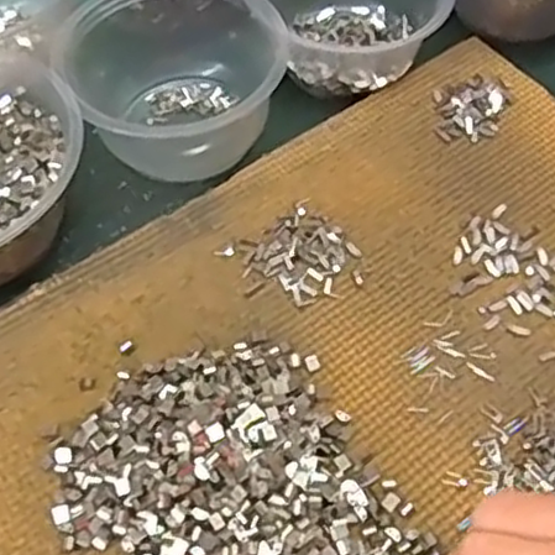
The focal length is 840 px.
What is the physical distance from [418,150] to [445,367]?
12.9 cm

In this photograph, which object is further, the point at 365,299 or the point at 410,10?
the point at 410,10

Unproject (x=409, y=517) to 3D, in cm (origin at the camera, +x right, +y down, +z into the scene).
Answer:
(5.2, 9.4, 33.1)

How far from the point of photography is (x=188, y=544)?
324 mm

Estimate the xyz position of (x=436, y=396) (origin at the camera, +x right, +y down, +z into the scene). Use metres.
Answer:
(0.069, 0.051, 0.362)

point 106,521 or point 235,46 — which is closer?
point 106,521

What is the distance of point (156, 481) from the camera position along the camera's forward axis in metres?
0.33

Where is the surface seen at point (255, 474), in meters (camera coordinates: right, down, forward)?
(-0.009, 0.077, 0.337)

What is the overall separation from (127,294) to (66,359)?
0.04m

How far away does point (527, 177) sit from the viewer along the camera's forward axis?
42.8 cm

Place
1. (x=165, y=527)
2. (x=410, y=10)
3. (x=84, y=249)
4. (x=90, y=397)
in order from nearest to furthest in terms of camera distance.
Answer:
(x=165, y=527)
(x=90, y=397)
(x=84, y=249)
(x=410, y=10)

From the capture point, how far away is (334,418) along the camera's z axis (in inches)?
13.94

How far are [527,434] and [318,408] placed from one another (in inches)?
3.44

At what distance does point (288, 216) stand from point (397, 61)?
4.84 inches

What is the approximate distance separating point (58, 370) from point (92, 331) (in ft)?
0.07

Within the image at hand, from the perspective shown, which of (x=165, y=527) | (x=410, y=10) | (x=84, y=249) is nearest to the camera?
(x=165, y=527)

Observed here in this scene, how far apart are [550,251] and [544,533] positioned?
0.548 ft

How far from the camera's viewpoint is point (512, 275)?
392 mm

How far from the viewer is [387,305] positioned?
1.274 feet

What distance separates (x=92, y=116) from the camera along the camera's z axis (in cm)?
38.8

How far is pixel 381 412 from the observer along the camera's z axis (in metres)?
0.36

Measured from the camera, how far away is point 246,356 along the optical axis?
0.37 meters
